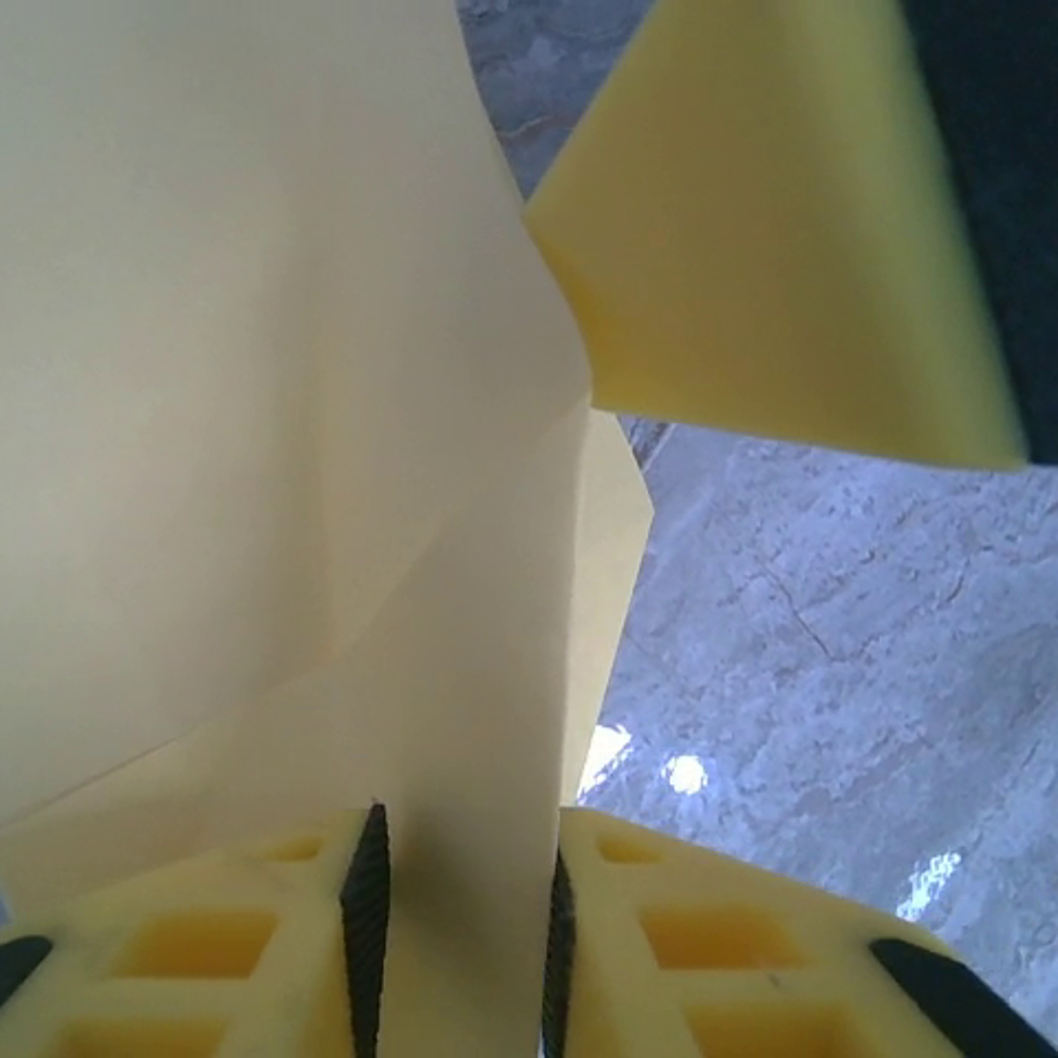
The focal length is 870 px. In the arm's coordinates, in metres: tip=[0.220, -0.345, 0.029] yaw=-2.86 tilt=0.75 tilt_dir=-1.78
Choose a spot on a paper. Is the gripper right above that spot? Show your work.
Paper: pixel (173, 397)
Where the gripper would land: (459, 855)
Offset right in the picture ≈ -0.032 m
Offset up in the picture ≈ 0.052 m
Picture right, in the arm's axes = (cos(yaw), sin(yaw)) = (cos(-2.86), sin(-2.86)) = (-0.961, -0.278)
Picture up, in the arm's axes = (-sin(yaw), cos(yaw)) = (0.278, -0.961)
Move = offset right × picture right + offset up × picture up = -0.032 × (-0.961, -0.278) + 0.052 × (0.278, -0.961) = (0.045, -0.041) m
New position = tip + move = (0.220, -0.345) + (0.045, -0.041) = (0.265, -0.386) m
Distance to move = √(0.045² + (-0.041)²) = 0.061 m
Lined up (within 0.02 m)? 0.061 ≥ 0.02, so no
